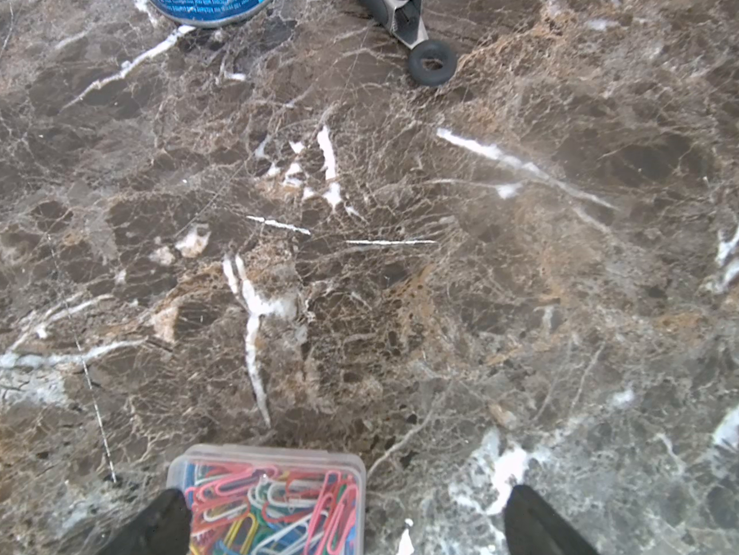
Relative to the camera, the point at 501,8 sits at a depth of 20.7 centimeters.
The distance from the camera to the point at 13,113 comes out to 18.6 centimeters.
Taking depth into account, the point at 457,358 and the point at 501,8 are 16.9 centimeters apart.
